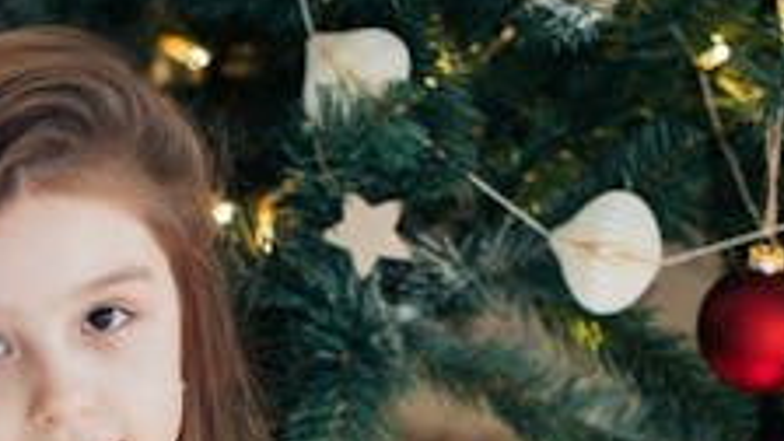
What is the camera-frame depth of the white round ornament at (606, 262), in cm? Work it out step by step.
Opposite edges: (589, 201), (634, 307)
True size across the line of sight ≈ 5.4 cm
Size in the image = sqrt((634 - 589)^2 + (307 - 201)^2) = 115 px
Focal length ≈ 3000 px
Depth = focal length * true size / size in the image = 3000 * 5.4 / 115 = 140.9 cm
